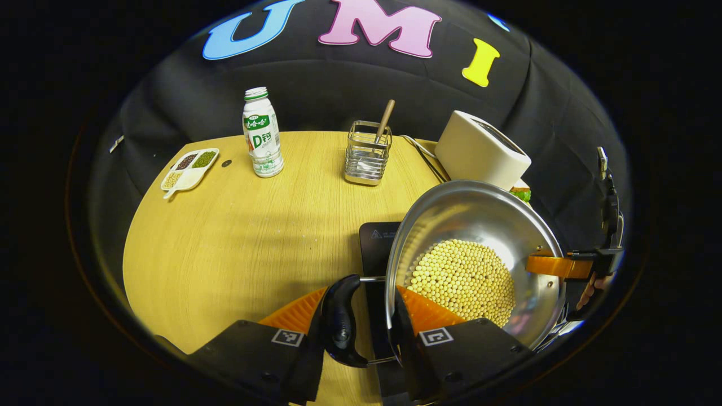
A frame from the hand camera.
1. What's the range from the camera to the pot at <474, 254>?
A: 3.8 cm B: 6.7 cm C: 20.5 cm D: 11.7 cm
C
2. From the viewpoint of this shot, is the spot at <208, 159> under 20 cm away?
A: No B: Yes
A
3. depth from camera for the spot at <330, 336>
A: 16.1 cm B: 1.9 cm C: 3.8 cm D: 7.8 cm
D
